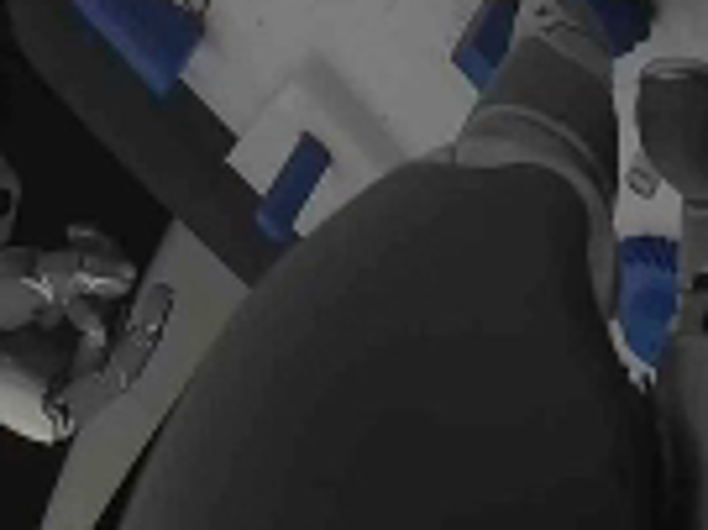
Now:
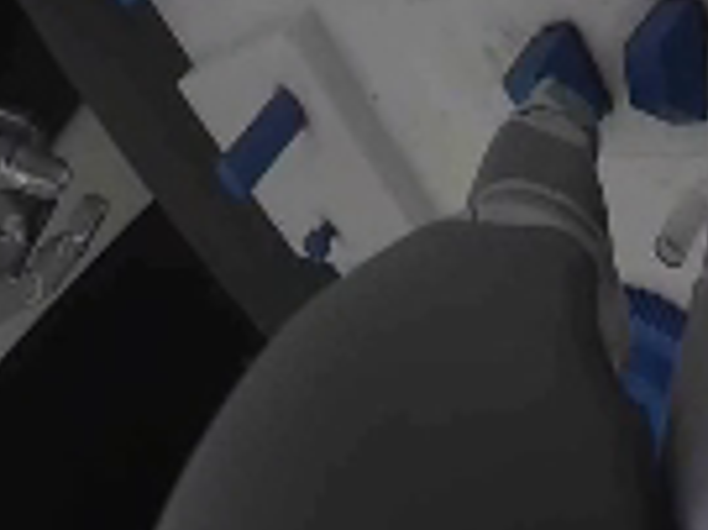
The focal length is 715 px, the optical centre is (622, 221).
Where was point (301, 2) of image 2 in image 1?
[303, 49]
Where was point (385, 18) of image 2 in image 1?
[372, 40]
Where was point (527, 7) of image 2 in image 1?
out of view
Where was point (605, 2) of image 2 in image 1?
out of view
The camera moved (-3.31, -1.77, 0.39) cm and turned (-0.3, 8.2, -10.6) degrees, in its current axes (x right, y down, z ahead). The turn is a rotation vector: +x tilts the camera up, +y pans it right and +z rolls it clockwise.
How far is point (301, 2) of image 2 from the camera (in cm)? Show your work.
Match in image 1: (303, 49)
Lens distortion: too large to triangulate
Depth by eye ≈ 24.3 cm
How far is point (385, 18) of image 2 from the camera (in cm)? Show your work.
Match in image 1: (372, 40)
Lens distortion: too large to triangulate
Depth by eye ≈ 22.1 cm
